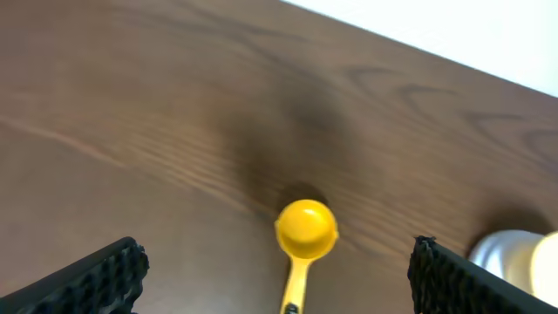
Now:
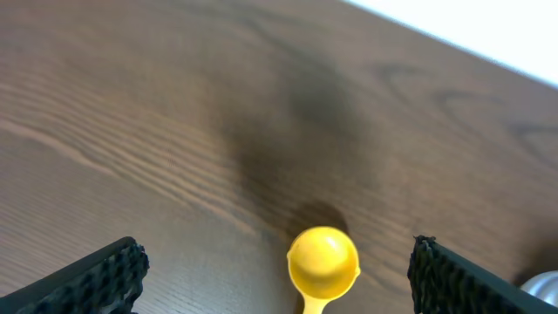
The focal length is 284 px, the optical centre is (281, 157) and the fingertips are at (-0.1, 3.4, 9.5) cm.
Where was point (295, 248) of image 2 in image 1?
[283, 220]
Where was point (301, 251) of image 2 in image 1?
[288, 223]
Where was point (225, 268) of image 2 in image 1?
[223, 240]
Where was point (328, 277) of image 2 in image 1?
[311, 243]
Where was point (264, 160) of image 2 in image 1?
[256, 151]
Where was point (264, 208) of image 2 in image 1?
[255, 190]
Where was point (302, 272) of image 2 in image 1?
[289, 239]
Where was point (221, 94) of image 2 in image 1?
[218, 99]
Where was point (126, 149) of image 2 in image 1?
[137, 146]
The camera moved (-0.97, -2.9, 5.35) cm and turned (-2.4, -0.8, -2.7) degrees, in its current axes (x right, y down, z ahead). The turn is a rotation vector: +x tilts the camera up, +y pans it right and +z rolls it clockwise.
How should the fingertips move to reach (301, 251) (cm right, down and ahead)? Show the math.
Same point in image 1: (288, 223)
Lens distortion: small
With the camera's turn undone = (288, 223) rotated by (2.4, 0.8, 2.7) degrees = (289, 211)
Shift in y = 211 - 251 = -40 px
Pixels from centre = 211 - 157 = 54 px
Depth = (focal length * move down - pixels from centre * move ahead) / shift = (284 * (-2.9) - 54 * 5.35) / (-40) = (-823.6 - 288.9) / (-40) = -1112.5 / (-40) = 27.8 cm
Right of the camera = (x - centre x) * depth / focal length = (301 - 281) * 27.8 / 284 = 2.0 cm
Down from the camera = (y - centre y) * depth / focal length = (251 - 157) * 27.8 / 284 = 9.2 cm
Offset = (right, down, depth) - fingertips = (2.0, 9.2, 27.8) - (-0.1, 3.4, 9.5) = (2.1, 5.8, 18.3) cm
Would the fingertips close on that exact spot? no
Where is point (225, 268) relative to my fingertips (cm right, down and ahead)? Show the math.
Same point in image 1: (223, 240)
Lens distortion: small
With the camera's turn undone = (223, 240) rotated by (2.4, 0.8, 2.7) degrees = (224, 224)
Shift in y = 224 - 268 = -44 px
Pixels from centre = 224 - 157 = 67 px
Depth = (focal length * move down - pixels from centre * move ahead) / shift = (284 * (-2.9) - 67 * 5.35) / (-44) = (-823.6 - 358.45) / (-44) = -1182.05 / (-44) = 26.9 cm
Right of the camera = (x - centre x) * depth / focal length = (225 - 281) * 26.9 / 284 = -5.3 cm
Down from the camera = (y - centre y) * depth / focal length = (268 - 157) * 26.9 / 284 = 10.5 cm
Offset = (right, down, depth) - fingertips = (-5.3, 10.5, 26.9) - (-0.1, 3.4, 9.5) = (-5.2, 7.1, 17.4) cm
Would the fingertips close on that exact spot? no
